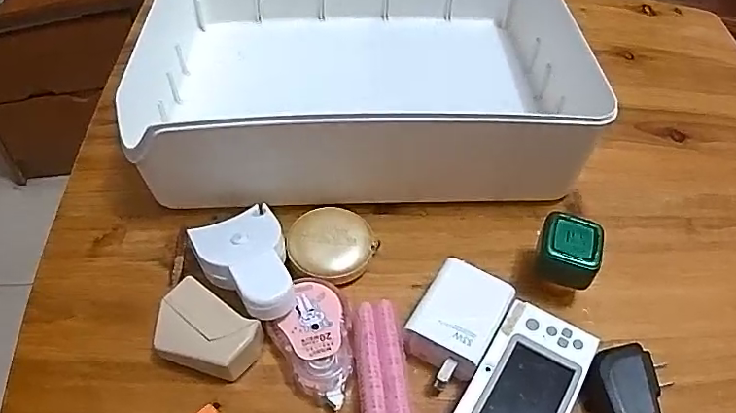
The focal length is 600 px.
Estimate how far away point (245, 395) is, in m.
0.316
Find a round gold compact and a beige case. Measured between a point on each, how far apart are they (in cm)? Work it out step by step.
Round gold compact: at (333, 242), depth ≈ 35.6 cm
Beige case: at (202, 329), depth ≈ 31.3 cm
Gap across the image ≈ 8.4 cm
Depth gap = 35.6 - 31.3 = 4.3 cm
Straight-line distance = √(gap across the image² + depth gap²) = √(8.4² + 4.3²) = 9.4 cm
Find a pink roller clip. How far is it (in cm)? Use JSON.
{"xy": [384, 383], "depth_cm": 30.1}
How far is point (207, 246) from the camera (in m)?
0.342
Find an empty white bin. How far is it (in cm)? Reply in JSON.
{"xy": [365, 150], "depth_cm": 34.2}
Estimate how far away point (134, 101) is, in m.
0.361
